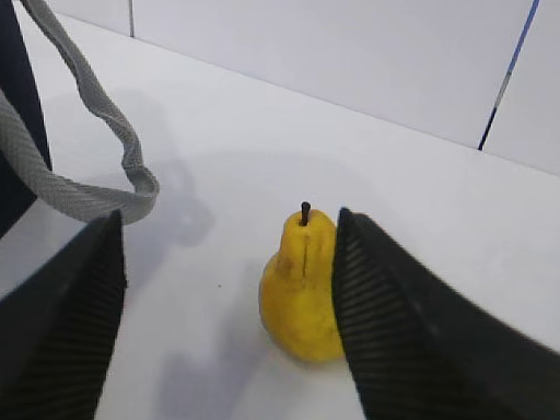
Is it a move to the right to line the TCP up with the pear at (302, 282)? yes
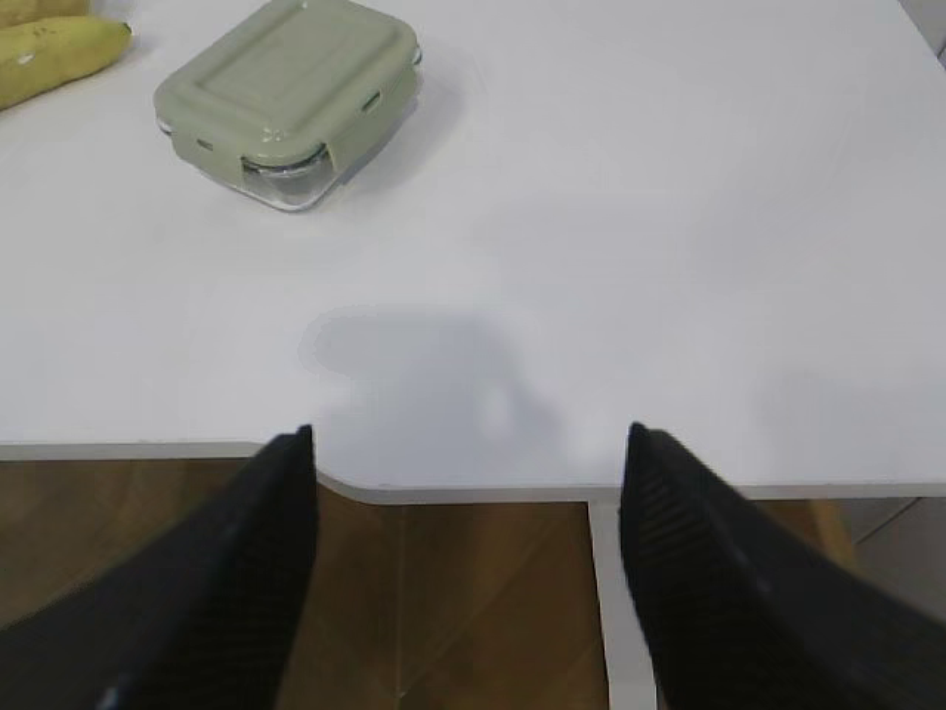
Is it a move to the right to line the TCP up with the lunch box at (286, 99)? no
